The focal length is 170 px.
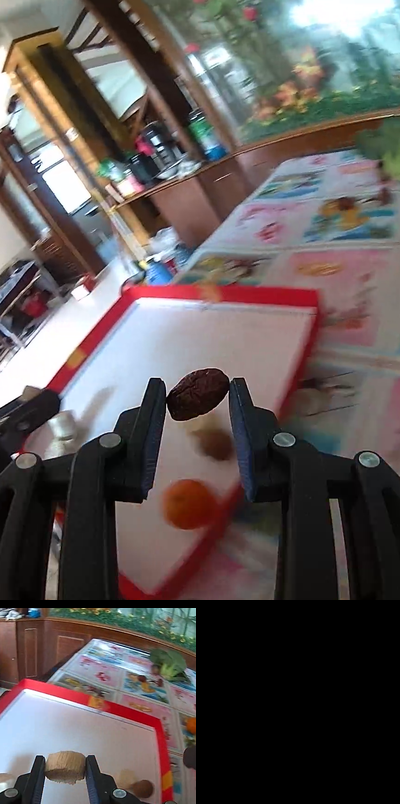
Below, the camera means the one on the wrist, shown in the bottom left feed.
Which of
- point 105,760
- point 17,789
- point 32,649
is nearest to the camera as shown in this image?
point 17,789

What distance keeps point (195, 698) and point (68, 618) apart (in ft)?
4.024

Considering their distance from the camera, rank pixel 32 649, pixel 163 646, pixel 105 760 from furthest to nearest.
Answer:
pixel 32 649 > pixel 163 646 > pixel 105 760

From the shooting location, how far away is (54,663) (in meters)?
1.538

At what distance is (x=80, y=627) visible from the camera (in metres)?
1.311

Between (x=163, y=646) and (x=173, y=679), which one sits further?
(x=163, y=646)

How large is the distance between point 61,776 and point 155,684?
0.446m

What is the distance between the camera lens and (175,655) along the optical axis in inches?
20.19

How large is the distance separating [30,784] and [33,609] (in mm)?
1528

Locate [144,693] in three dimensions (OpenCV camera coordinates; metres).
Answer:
(0.120, -0.032, 0.427)

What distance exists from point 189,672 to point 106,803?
722mm

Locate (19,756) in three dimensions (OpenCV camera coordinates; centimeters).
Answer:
(-9.8, 6.3, 19.4)

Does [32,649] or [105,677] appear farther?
[32,649]

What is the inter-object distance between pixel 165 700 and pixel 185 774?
22.2cm

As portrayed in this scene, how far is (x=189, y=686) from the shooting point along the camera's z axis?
56.4 centimetres

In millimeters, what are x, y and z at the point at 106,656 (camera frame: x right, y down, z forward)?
(32, -172, 586)

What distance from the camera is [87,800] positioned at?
0.568ft

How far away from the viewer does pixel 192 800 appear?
0.675 ft

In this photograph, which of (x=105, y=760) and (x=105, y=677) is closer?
(x=105, y=760)

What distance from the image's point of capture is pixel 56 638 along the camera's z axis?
55.05 inches

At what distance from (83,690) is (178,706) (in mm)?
252

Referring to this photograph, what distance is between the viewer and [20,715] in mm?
253

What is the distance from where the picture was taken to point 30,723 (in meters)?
0.245
